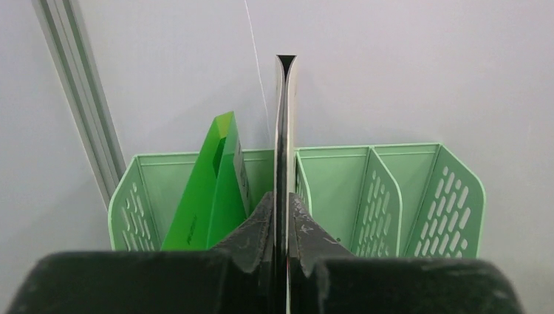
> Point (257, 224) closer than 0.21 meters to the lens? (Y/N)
Y
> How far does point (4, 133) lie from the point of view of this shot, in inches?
12.8 inches
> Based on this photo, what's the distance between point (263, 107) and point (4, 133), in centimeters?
26.6 centimeters
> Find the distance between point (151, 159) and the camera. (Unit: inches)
12.6 inches
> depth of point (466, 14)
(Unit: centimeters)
28.2 centimeters
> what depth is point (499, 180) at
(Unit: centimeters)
35.5 centimeters
